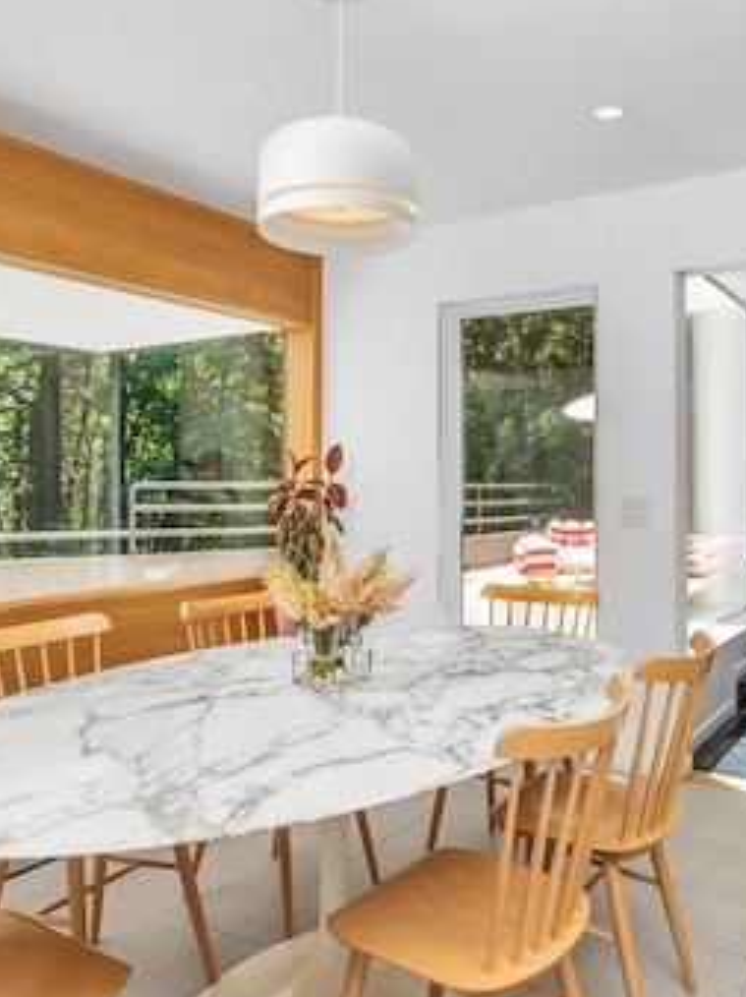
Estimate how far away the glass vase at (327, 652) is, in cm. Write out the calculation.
Opposite edges: (293, 656), (359, 656)
True size: about 17.1 cm
Apparent size = 359 - 293 = 66 px
Focal length: about 850 px
Distance = focal length * true size / apparent size = 850 * 17.1 / 66 = 220.2 cm
